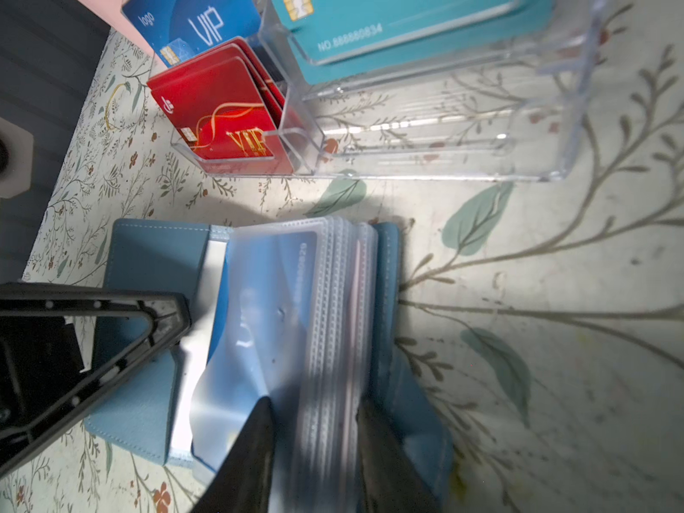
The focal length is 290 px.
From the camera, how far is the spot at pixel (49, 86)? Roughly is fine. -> 44 centimeters
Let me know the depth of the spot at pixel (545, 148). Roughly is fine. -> 10 centimeters
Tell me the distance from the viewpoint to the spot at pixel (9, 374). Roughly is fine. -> 10 centimeters
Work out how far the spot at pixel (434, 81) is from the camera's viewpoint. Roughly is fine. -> 12 centimeters
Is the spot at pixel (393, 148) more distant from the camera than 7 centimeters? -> yes
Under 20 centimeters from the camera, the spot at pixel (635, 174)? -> yes
